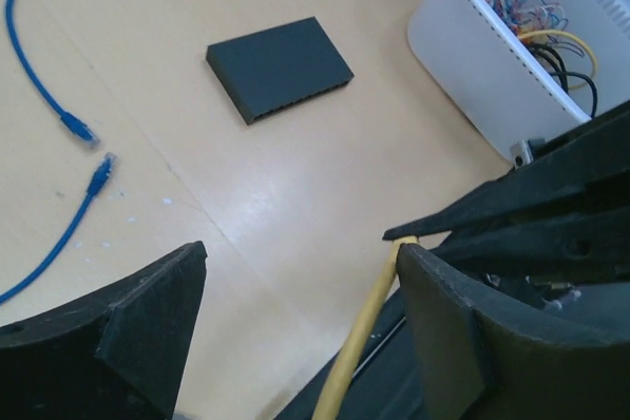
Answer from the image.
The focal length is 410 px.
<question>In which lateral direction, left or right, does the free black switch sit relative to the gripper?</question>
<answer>left</answer>
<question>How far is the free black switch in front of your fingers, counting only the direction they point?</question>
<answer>approx. 14.0 inches</answer>
